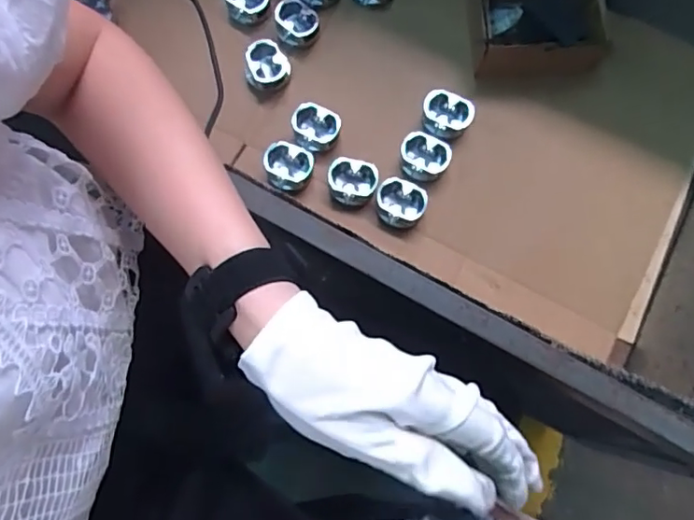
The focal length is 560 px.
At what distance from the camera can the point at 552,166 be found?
0.942m

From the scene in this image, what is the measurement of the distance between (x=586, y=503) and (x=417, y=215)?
1.937 ft

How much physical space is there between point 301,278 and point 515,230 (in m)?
0.680

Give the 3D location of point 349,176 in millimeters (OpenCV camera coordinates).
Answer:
(3, -137, 912)

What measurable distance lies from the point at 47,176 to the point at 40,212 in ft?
0.063

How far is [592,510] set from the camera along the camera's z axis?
1.046 m

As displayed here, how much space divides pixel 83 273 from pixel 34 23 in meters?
0.140

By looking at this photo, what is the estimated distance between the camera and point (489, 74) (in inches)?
37.11

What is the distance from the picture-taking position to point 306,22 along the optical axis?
957 millimetres

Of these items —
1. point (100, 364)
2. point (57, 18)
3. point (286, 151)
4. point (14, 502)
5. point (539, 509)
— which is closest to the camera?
point (57, 18)

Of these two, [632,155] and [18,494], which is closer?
[18,494]

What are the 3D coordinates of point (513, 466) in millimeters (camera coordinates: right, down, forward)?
(84, 104, 296)

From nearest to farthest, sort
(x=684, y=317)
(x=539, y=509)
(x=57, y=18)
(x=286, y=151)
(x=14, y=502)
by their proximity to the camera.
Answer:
(x=57, y=18) < (x=14, y=502) < (x=684, y=317) < (x=286, y=151) < (x=539, y=509)

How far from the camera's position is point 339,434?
26.8cm

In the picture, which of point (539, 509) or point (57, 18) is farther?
point (539, 509)

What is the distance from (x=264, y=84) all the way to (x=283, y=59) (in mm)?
53

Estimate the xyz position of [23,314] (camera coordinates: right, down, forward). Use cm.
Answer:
(-14.7, 2.4, 25.3)

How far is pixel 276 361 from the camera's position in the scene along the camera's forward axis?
0.275m

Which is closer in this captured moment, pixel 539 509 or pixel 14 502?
pixel 14 502

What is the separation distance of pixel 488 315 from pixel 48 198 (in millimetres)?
289

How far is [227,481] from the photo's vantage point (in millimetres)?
532

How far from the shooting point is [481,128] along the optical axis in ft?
3.178

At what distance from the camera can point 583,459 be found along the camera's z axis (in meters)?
1.019
